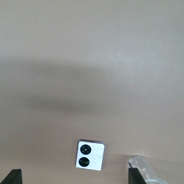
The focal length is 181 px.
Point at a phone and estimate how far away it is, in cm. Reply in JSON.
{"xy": [91, 155], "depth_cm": 51.8}
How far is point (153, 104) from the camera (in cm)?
48.8
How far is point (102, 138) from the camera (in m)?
0.519
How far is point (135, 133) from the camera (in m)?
0.510
